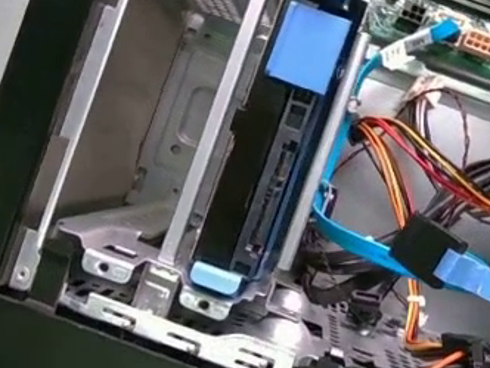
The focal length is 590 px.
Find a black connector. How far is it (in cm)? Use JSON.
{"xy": [421, 247], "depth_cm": 14.9}
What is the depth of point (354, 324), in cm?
29.5
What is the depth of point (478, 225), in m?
0.35
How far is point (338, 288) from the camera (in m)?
0.28
